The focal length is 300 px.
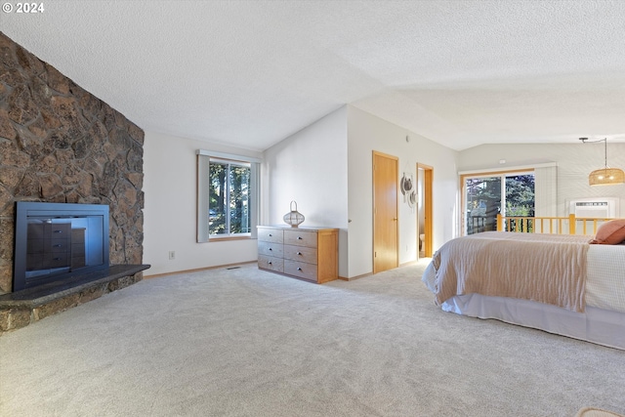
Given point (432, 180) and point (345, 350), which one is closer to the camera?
point (345, 350)

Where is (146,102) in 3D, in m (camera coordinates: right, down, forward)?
(-1.99, -1.28, 3.62)

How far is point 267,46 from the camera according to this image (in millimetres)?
2801

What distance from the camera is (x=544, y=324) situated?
2.41 meters

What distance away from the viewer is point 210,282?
409 centimetres

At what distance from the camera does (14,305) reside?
224 centimetres

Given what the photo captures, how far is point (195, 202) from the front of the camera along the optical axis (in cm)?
492

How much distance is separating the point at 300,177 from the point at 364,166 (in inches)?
43.4

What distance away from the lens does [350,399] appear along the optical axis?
1.54 meters

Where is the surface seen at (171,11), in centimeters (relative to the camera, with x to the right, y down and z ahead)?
(-106, -149, 227)

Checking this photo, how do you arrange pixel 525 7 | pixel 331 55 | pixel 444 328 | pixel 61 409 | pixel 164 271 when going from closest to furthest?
pixel 61 409, pixel 525 7, pixel 444 328, pixel 331 55, pixel 164 271

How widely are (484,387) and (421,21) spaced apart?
8.29 ft

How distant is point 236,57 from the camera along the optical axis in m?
2.93

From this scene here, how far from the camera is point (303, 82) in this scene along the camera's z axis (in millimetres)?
3535

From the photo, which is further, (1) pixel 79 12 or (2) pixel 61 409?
(1) pixel 79 12

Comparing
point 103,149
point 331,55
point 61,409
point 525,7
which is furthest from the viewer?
point 103,149

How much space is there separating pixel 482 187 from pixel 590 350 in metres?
5.75

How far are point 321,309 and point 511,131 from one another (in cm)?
475

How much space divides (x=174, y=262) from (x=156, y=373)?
3129 millimetres

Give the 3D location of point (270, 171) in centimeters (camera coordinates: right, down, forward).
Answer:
(-78, -70, 568)

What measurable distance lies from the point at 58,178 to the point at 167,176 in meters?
1.64

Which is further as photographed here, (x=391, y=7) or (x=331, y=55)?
(x=331, y=55)

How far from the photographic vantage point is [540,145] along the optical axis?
20.5 feet
